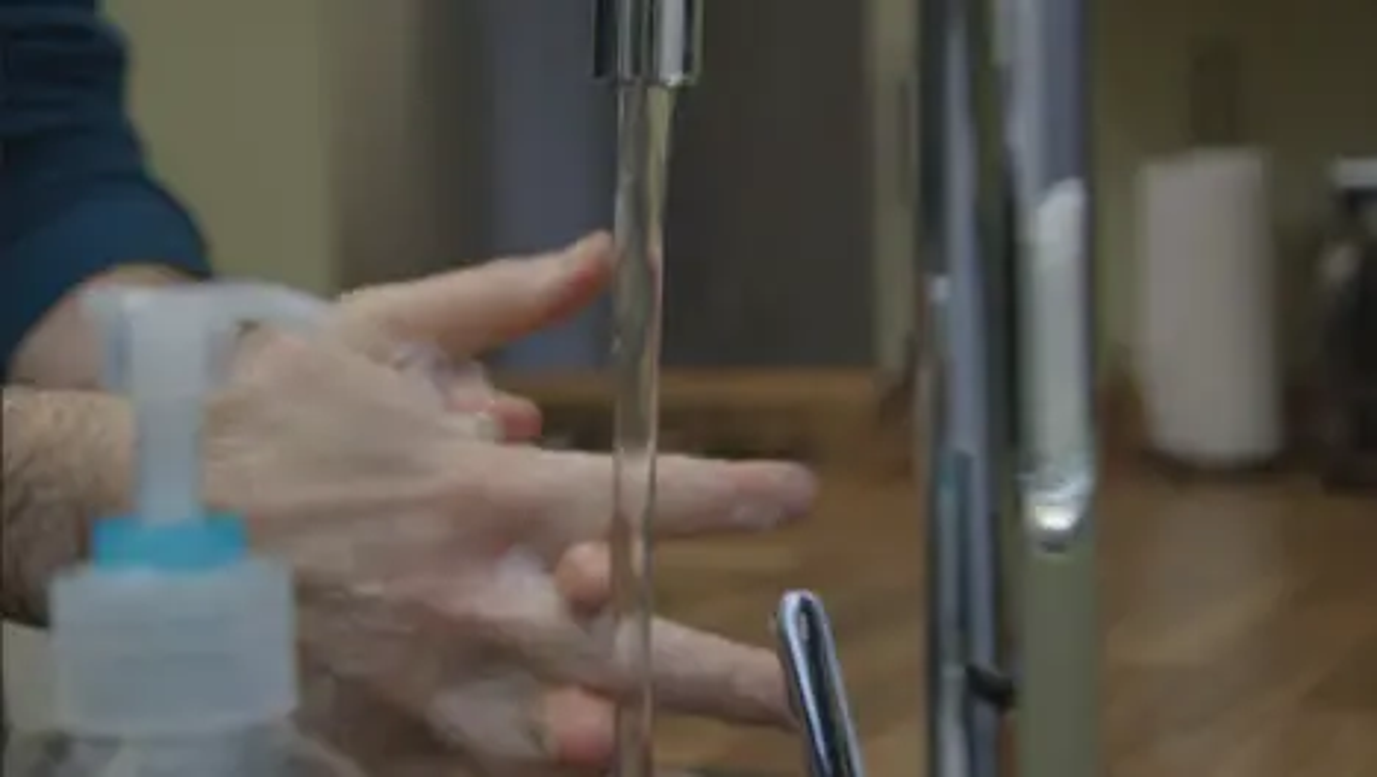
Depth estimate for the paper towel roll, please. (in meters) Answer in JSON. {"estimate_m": 3.65}
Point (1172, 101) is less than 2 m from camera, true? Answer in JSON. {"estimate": false}
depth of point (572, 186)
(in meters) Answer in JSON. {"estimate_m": 4.06}
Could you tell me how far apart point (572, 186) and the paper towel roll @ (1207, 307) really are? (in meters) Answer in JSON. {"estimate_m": 0.71}
